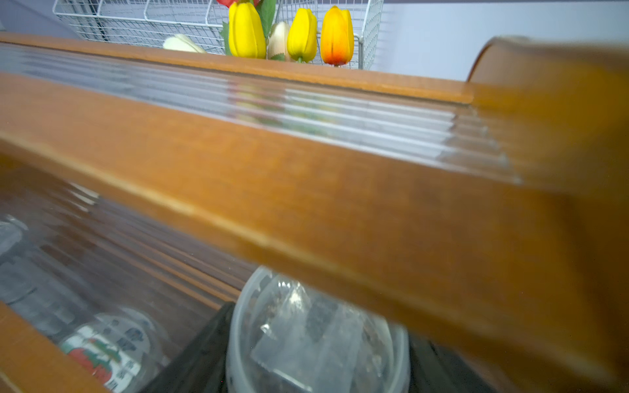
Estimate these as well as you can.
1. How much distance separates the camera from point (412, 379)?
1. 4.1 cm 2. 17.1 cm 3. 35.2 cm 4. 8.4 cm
4.
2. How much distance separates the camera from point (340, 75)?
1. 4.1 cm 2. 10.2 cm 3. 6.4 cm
2.
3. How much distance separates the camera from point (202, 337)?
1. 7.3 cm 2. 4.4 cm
1.
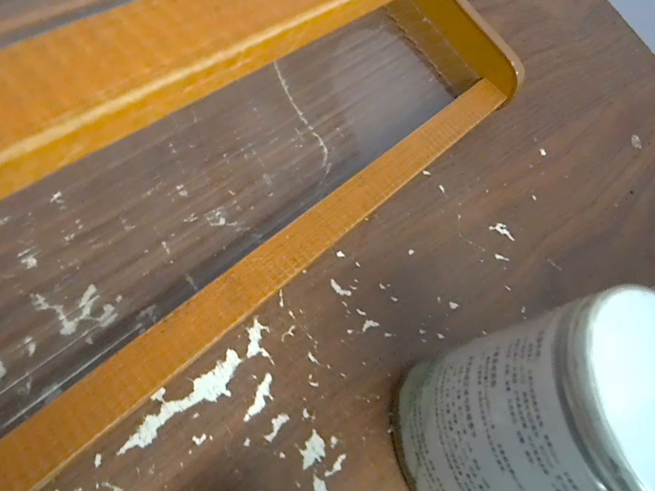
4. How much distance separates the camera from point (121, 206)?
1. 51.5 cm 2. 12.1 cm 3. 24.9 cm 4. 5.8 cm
3.
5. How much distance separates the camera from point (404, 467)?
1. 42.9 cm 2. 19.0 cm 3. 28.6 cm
3.
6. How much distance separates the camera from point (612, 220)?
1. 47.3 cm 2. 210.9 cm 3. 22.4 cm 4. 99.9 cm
1.
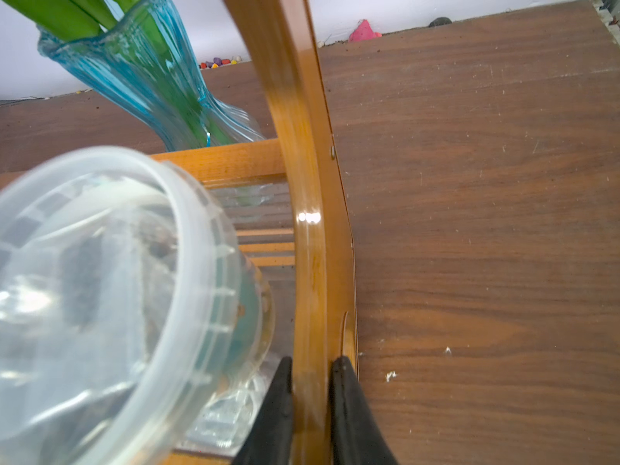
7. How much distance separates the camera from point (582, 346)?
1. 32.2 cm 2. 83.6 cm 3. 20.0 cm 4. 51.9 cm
3.
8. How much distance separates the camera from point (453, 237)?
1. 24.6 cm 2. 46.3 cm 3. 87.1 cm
1.
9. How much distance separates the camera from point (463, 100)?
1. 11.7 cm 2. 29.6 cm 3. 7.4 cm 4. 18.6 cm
2.
